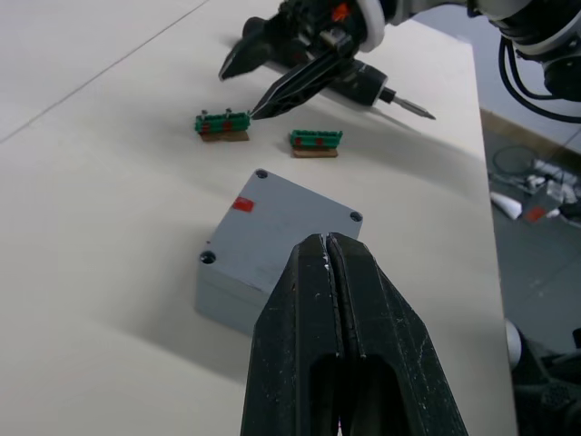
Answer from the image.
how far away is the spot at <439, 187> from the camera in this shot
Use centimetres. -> 32.3 centimetres
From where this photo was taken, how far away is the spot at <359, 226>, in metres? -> 0.193 metres
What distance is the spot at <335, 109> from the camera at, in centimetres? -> 35.9 centimetres
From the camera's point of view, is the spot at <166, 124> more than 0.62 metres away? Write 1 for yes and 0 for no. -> 0
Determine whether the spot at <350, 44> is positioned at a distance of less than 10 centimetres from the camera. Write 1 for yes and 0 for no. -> 0
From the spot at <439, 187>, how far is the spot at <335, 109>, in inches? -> 5.0 inches
